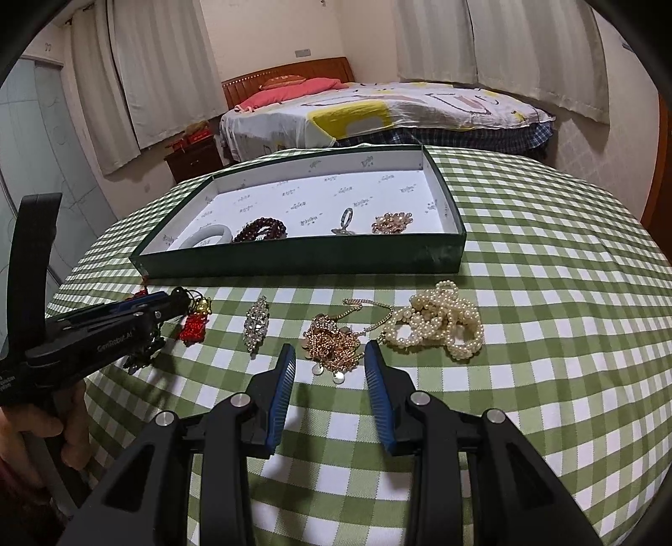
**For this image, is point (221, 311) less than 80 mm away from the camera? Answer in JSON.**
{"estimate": false}

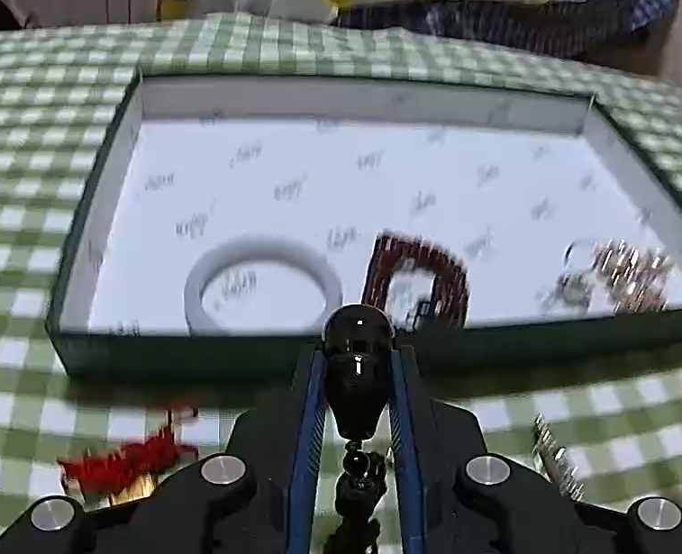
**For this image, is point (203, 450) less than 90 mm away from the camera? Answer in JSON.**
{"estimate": false}

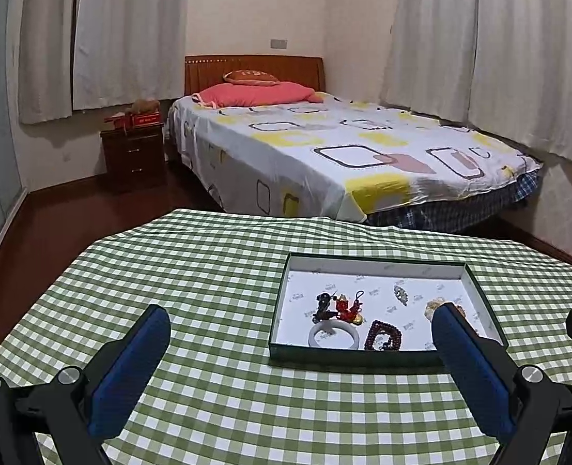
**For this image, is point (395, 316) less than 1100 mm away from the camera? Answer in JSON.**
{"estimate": true}

